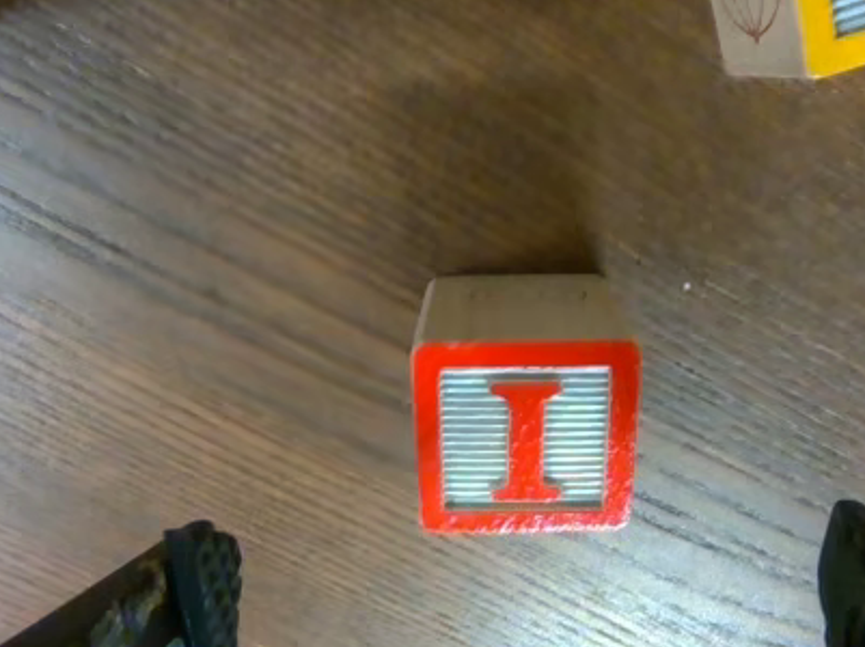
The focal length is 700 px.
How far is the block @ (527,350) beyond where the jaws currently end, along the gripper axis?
0.9 cm
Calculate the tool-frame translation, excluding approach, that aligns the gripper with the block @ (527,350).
right: 0.4 cm, then up: 2.7 cm
